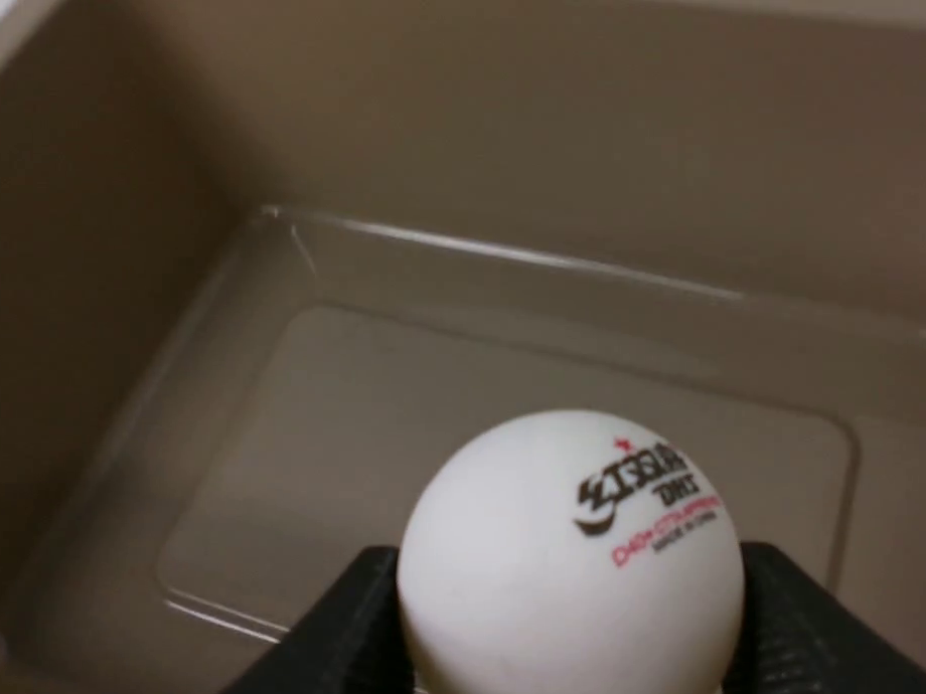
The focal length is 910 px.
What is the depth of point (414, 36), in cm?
24.0
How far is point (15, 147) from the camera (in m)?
0.237
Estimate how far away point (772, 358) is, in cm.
26.8
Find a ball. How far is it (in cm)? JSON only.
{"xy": [572, 569], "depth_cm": 9.1}
